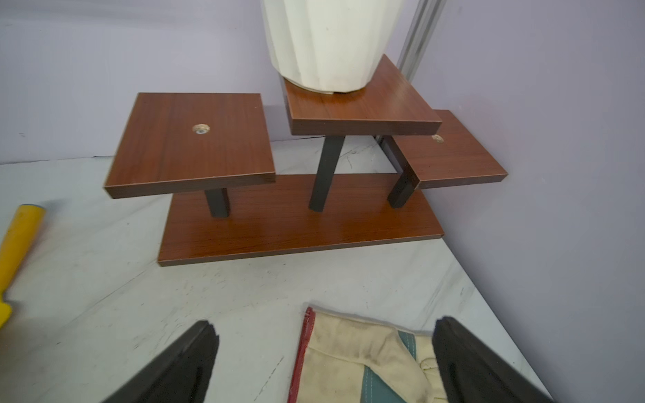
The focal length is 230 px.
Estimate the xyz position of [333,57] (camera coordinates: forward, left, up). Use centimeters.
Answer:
(19.5, -1.0, 11.3)

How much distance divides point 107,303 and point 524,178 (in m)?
0.575

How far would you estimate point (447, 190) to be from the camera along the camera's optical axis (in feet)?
1.455

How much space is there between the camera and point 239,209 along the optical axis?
0.394 m

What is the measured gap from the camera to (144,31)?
32.1cm

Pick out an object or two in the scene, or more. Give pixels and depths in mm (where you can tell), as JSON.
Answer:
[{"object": "yellow scoop", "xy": [12, 248]}, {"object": "wooden stepped stand", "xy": [299, 225], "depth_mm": 394}, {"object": "work glove", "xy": [360, 361], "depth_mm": 292}]

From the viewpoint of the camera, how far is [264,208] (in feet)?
1.324

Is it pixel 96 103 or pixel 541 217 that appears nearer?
pixel 541 217

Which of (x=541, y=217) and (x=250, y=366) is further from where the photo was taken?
(x=541, y=217)

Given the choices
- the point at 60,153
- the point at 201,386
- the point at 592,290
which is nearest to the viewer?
the point at 201,386

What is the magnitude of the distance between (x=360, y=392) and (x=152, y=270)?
0.315 m

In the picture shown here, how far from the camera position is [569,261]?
29.1cm

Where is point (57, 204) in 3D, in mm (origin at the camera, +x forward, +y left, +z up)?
(364, 417, -5)

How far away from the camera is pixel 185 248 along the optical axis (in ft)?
1.114

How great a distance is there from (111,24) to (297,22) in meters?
0.304

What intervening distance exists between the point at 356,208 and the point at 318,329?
0.679 feet

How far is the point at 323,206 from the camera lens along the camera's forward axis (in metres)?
0.403

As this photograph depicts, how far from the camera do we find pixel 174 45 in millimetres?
342
